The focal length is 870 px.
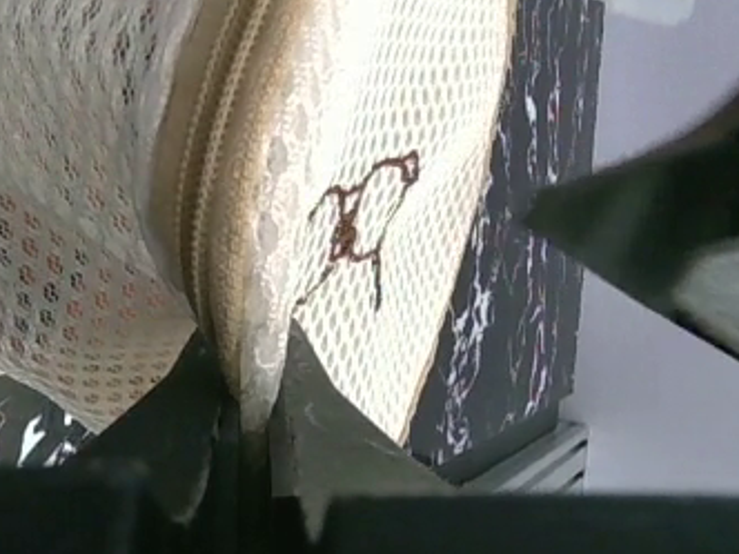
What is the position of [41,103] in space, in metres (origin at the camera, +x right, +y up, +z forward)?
(-0.044, 0.023, 0.111)

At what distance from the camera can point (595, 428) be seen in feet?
2.81

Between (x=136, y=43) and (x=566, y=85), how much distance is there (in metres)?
0.65

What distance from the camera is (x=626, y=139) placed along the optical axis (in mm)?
814

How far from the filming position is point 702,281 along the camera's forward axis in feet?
0.68

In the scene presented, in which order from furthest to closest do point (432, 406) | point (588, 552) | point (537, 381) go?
1. point (537, 381)
2. point (432, 406)
3. point (588, 552)

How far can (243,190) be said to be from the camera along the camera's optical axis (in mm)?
89

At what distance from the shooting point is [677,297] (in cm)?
20.8

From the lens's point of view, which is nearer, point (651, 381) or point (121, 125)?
point (121, 125)

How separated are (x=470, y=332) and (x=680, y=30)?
1.296ft

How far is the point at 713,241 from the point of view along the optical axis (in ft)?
0.96

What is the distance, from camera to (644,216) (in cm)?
27.9

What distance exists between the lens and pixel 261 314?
9.3 cm

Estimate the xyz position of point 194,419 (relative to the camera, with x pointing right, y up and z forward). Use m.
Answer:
(-0.019, -0.015, 0.094)

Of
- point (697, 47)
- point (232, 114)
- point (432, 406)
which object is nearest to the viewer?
point (232, 114)

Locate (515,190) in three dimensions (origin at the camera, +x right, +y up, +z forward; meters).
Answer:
(0.100, 0.061, 0.618)

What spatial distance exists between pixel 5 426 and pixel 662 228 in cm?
21.0

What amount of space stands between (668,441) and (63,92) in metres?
0.80

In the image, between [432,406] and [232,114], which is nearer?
[232,114]

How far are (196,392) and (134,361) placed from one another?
0.03 meters

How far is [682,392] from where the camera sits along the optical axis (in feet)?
2.67

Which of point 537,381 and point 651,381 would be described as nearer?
point 537,381

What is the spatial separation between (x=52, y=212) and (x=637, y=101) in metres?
0.76
